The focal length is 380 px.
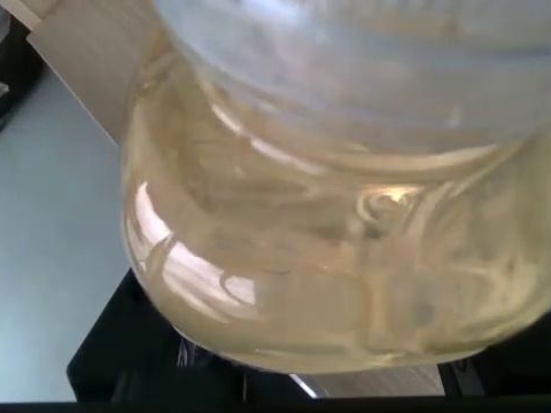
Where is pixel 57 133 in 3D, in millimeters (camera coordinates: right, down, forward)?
(-853, -286, 1448)

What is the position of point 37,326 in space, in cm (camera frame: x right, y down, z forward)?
(-76.1, 38.4, 117.8)

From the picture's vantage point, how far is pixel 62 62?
47.0 cm

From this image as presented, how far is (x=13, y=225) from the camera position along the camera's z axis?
1.347m

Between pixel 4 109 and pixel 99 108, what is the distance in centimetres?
136.8

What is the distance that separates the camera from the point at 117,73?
429 mm

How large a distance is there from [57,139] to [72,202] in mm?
304

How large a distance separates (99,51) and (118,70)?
0.175 ft

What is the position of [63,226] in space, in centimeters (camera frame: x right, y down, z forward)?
(-73.9, 7.0, 129.1)

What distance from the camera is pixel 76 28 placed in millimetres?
486

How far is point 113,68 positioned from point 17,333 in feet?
3.751

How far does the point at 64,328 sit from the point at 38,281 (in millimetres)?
206

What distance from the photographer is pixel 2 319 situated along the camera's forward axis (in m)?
1.221

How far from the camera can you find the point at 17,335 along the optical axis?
118.5 centimetres

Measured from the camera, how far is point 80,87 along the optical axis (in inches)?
17.31

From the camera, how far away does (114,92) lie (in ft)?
1.379

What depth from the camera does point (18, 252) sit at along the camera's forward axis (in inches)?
51.05
